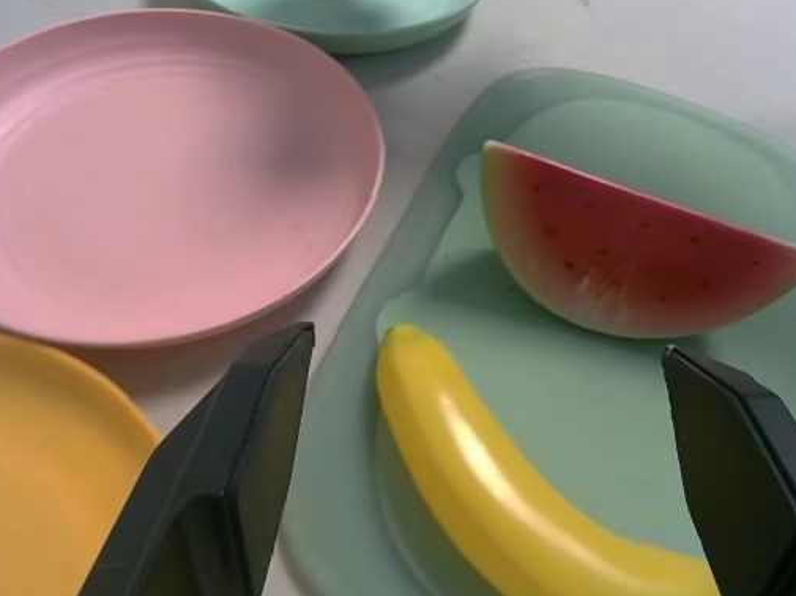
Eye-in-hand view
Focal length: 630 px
Question: Which way, right or left, should the watermelon wedge @ (621, 262) be shifted to be centred horizontally in the image?
Answer: left

Question: How should the watermelon wedge @ (621, 262) be displaced, using the camera's left/right, up/down and forward/back directions, so that it sits where the curved yellow banana @ (527, 538) is? Measure in inches. Use signs: + is right and down and forward.
Answer: (-1.8, 3.6, -2.0)

